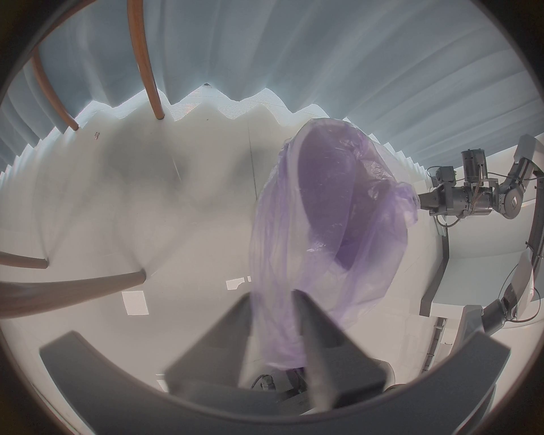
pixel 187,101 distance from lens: 34.6 centimetres
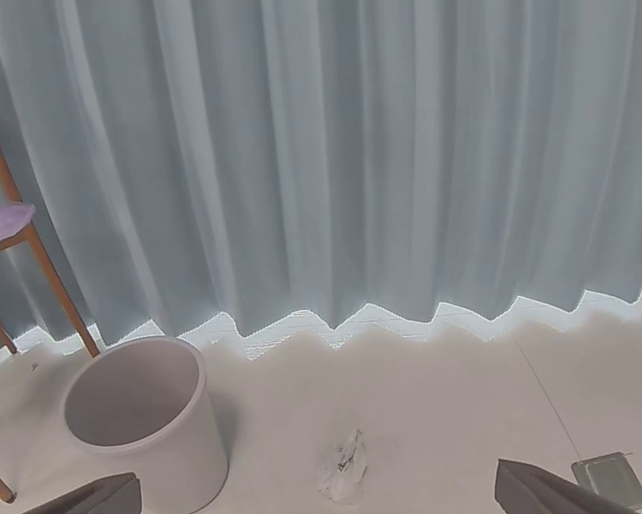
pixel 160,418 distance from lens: 66.3 centimetres
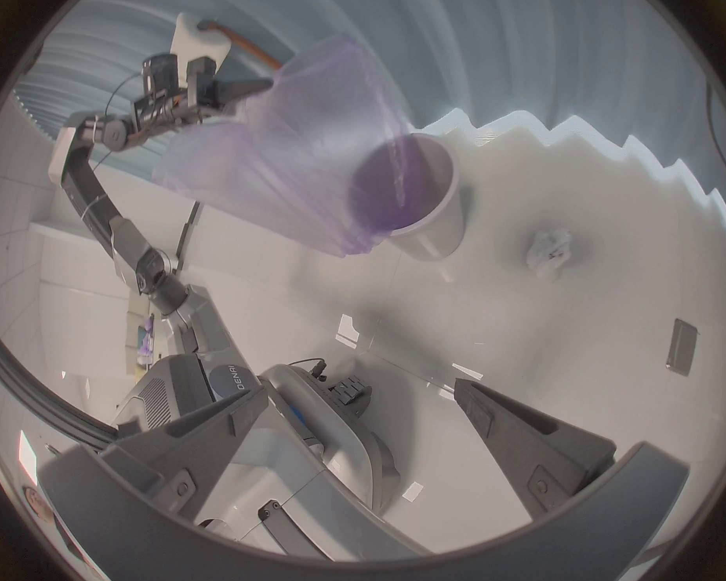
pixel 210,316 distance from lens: 36.4 centimetres
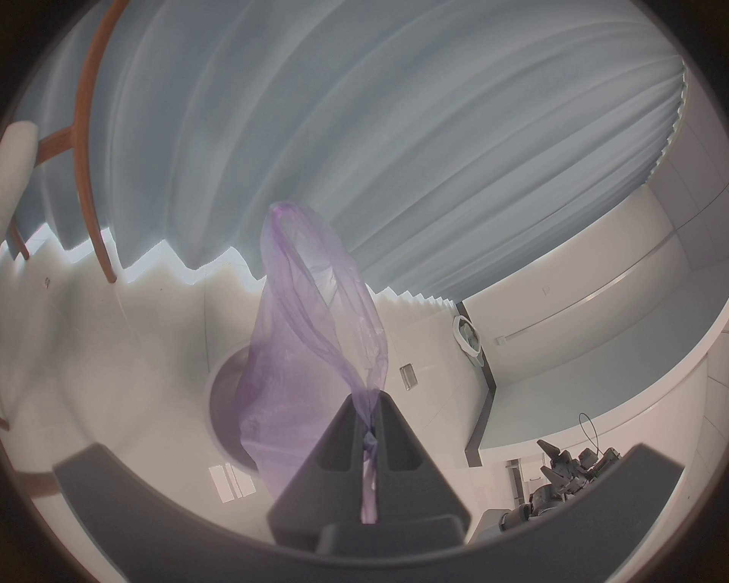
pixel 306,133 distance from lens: 30.6 centimetres
